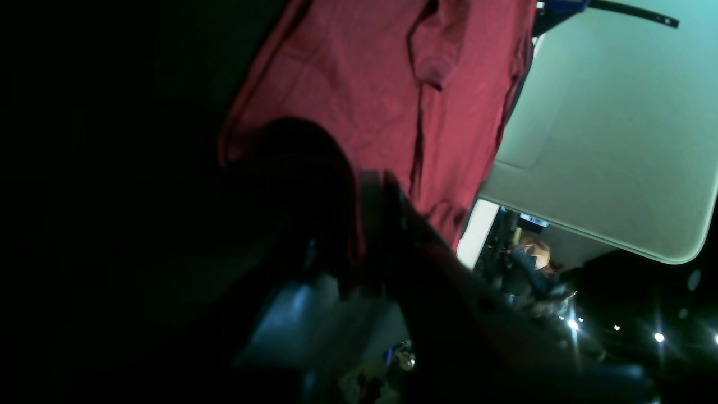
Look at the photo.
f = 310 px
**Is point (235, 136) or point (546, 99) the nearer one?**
point (235, 136)

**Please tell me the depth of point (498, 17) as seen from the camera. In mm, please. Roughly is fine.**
384

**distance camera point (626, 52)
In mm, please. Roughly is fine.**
691

